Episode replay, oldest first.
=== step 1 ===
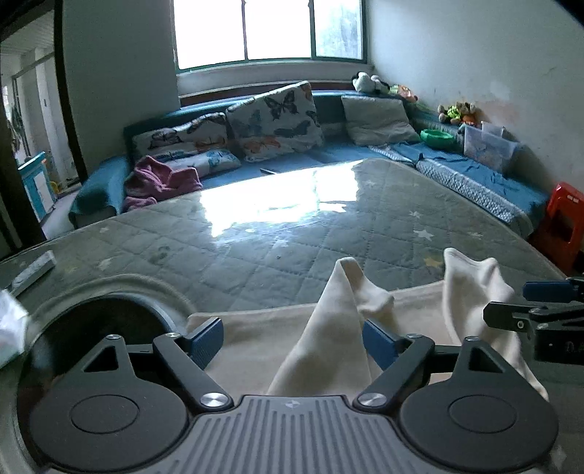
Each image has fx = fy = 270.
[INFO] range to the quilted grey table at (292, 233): 33.5 cm.
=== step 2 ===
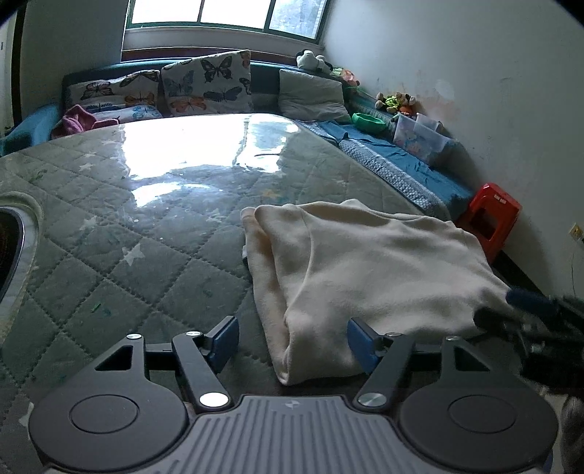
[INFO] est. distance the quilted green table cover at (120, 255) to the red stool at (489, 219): 176.8 cm.
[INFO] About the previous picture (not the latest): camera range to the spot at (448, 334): 19.6 cm.
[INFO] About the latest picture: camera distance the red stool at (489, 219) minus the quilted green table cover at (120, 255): 113.0 cm.
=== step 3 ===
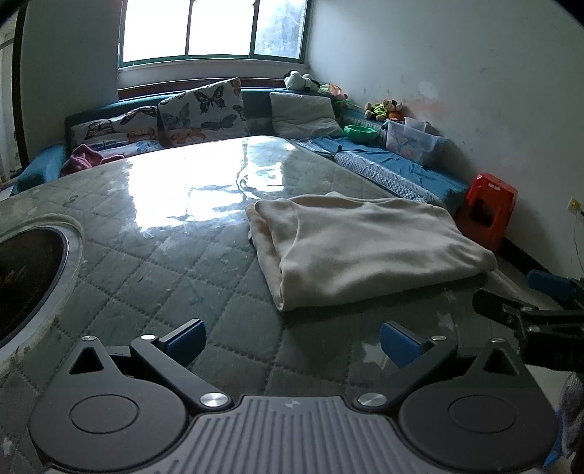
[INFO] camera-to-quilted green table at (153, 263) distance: 25.1 cm.
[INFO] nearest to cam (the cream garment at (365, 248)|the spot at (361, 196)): The cream garment at (365, 248).
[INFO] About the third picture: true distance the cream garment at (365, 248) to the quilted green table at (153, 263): 21.5 cm.
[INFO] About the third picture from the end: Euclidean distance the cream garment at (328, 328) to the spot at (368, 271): 10.7 cm.
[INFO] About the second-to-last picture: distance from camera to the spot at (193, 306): 18.0 cm.
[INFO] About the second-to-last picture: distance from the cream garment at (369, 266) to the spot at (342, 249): 2.7 cm.
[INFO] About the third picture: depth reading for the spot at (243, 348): 19.2 cm.
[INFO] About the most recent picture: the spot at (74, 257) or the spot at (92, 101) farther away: The spot at (92, 101).
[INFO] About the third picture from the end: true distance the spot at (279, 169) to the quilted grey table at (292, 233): 114.4 cm.
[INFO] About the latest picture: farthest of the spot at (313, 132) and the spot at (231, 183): The spot at (313, 132).
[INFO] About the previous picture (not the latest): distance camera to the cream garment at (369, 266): 21.5 cm.
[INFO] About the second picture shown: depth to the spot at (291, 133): 49.1 cm.
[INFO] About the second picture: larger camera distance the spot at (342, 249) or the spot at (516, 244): The spot at (516, 244).
